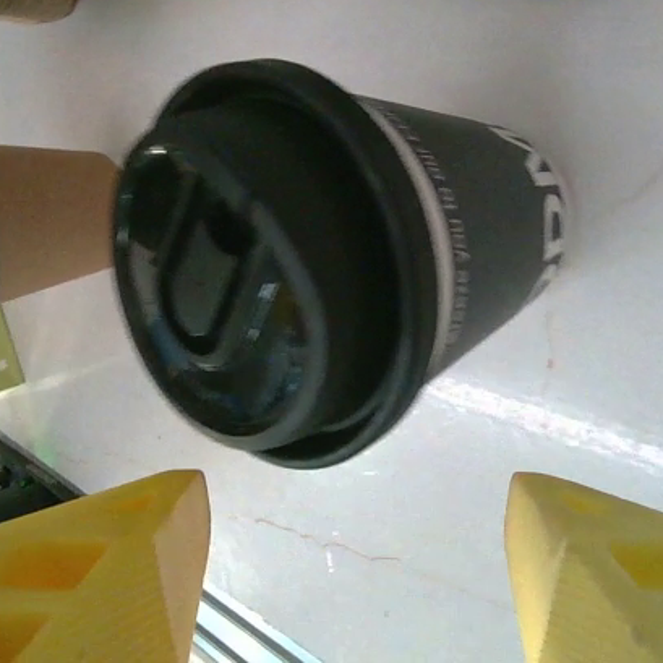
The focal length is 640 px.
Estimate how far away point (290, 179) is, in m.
0.112
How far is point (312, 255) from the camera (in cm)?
10.9
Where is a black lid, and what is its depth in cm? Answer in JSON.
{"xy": [263, 278], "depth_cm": 11.7}
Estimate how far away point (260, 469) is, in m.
0.332
